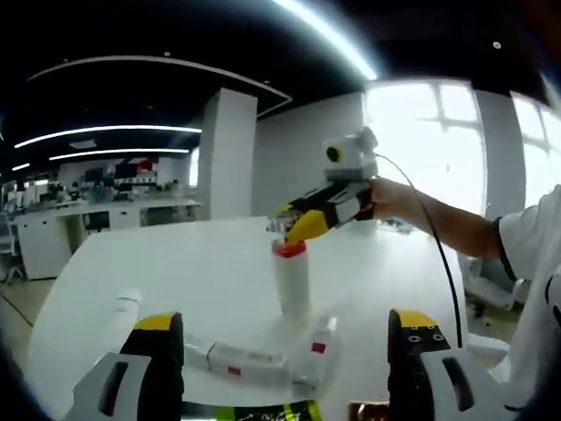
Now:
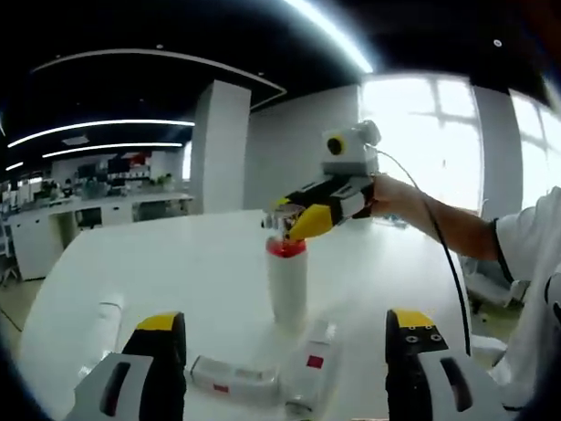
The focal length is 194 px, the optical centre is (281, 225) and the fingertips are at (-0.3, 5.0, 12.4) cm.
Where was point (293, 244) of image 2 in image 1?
[294, 245]
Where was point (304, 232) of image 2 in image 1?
[302, 234]
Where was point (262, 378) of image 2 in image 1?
[271, 361]
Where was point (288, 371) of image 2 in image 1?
[294, 358]
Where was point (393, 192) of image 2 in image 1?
[393, 195]
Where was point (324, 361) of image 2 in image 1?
[326, 347]
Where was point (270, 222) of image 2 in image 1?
[273, 227]
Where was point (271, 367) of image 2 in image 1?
[279, 352]
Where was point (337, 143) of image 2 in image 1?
[334, 152]
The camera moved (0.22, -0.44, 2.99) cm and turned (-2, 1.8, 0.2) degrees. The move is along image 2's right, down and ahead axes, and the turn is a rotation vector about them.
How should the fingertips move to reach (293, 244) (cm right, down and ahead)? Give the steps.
Same point in image 1: (294, 245)
Lens distortion: small
Without the rotation = (294, 245) rotated by (2, -1.8, -0.2) degrees = (288, 238)
Shift in y = 238 − 244 = -6 px, too small to triangulate
Depth ≈ 21.5 cm
Right of the camera = (x − centre x) × depth / focal length = (293 − 281) × 21.5 / 194 = 1.3 cm
Down from the camera = (y − centre y) × depth / focal length = (244 − 225) × 21.5 / 194 = 2.1 cm
From the fingertips = (right, down, depth) − fingertips = (1.3, 2.1, 21.5) − (-0.3, 5.0, 12.4) = (1.6, -2.9, 9.1) cm
Is that point where the fingertips would close? no
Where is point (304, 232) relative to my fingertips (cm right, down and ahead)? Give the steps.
Same point in image 1: (302, 234)
Lens distortion: small
Without the rotation = (302, 234) rotated by (2, -1.8, -0.2) degrees = (296, 227)
Shift in x = 296 − 304 = -8 px, too small to triangulate
Depth ≈ 18.4 cm
Right of the camera = (x − centre x) × depth / focal length = (304 − 281) × 18.4 / 194 = 2.2 cm
Down from the camera = (y − centre y) × depth / focal length = (232 − 225) × 18.4 / 194 = 0.7 cm
From the fingertips = (right, down, depth) − fingertips = (2.2, 0.7, 18.4) − (-0.3, 5.0, 12.4) = (2.5, -4.3, 6.0) cm
Is that point where the fingertips would close? no
